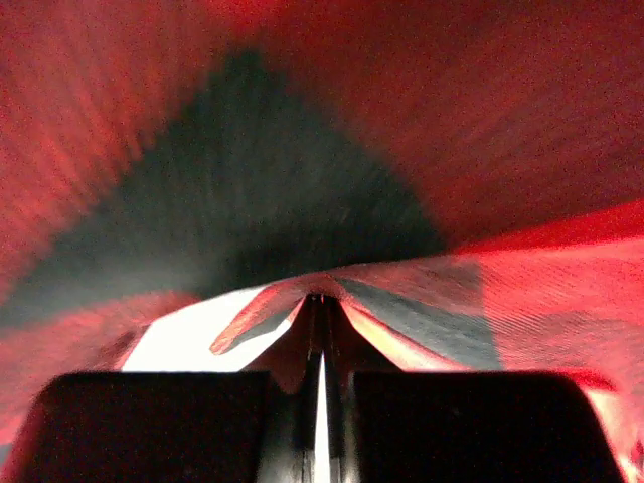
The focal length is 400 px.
The picture puts the spot at pixel (472, 400) at a depth of three centimetres.
The z-distance from the camera to the spot at pixel (184, 447) is three centimetres.
In camera coordinates, the spot at pixel (176, 420) has a depth of three centimetres.
In this image, the depth of the spot at pixel (407, 392) is roughly three centimetres.
